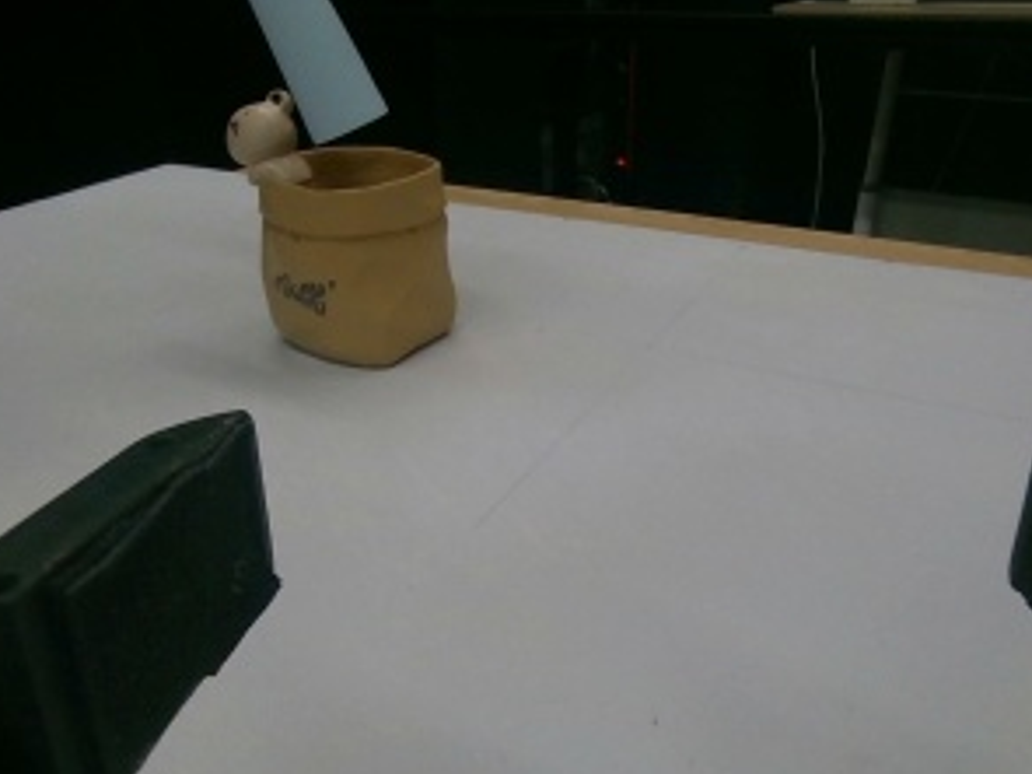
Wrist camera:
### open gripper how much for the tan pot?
0.077 m

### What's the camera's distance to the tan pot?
0.293 m

